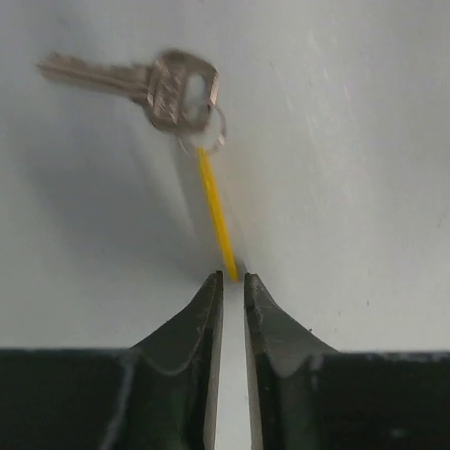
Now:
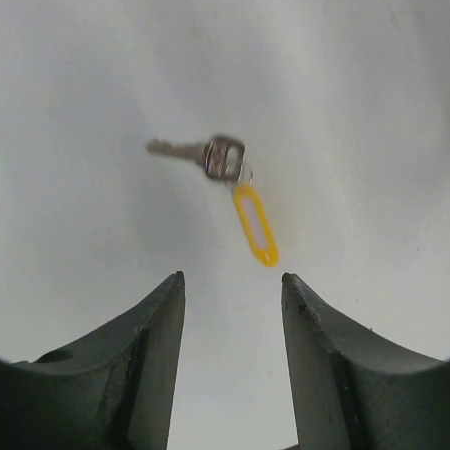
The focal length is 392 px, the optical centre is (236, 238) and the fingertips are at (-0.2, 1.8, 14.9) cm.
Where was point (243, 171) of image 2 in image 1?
[212, 118]
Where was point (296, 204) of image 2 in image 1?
[291, 171]
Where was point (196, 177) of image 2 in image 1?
[134, 125]
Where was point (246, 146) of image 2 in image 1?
[219, 74]
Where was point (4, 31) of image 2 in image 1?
out of view
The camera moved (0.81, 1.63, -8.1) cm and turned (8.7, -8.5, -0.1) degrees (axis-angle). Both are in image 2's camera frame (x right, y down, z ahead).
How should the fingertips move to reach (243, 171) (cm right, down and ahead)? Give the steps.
Same point in image 1: (212, 118)
Lens distortion: small
Without the rotation = (212, 118) rotated by (-8.7, 8.5, 0.1) degrees = (270, 181)
Disparity in x = 270 - 243 = 27 px
Pixels from centre = 270 - 236 = 34 px
Depth = (focal length * move right - pixels from centre * move ahead) / disparity = (392 * 0.81 - 34 * (-8.1)) / 27 = (317.52 - (-275.4)) / 27 = 592.92 / 27 = 22.0 cm
Right of the camera = (x - centre x) * depth / focal length = (243 - 236) * 22.0 / 392 = 0.4 cm
Down from the camera = (y - centre y) * depth / focal length = (171 - 238) * 22.0 / 392 = -3.8 cm
Offset = (right, down, depth) - fingertips = (0.4, -3.8, 22.0) - (-0.2, 1.8, 14.9) = (0.6, -5.6, 7.1) cm
Between the fingers? no
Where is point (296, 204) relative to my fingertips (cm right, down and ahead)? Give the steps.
Same point in image 1: (291, 171)
Lens distortion: small
Without the rotation = (291, 171) rotated by (-8.7, 8.5, 0.1) degrees = (351, 230)
Disparity in x = 351 - 296 = 55 px
Pixels from centre = 351 - 236 = 115 px
Depth = (focal length * move right - pixels from centre * move ahead) / disparity = (392 * 0.81 - 115 * (-8.1)) / 55 = (317.52 - (-931.5)) / 55 = 1249.02 / 55 = 22.7 cm
Right of the camera = (x - centre x) * depth / focal length = (296 - 236) * 22.7 / 392 = 3.5 cm
Down from the camera = (y - centre y) * depth / focal length = (204 - 238) * 22.7 / 392 = -2.0 cm
Offset = (right, down, depth) - fingertips = (3.5, -2.0, 22.7) - (-0.2, 1.8, 14.9) = (3.7, -3.8, 7.8) cm
Between the fingers? no
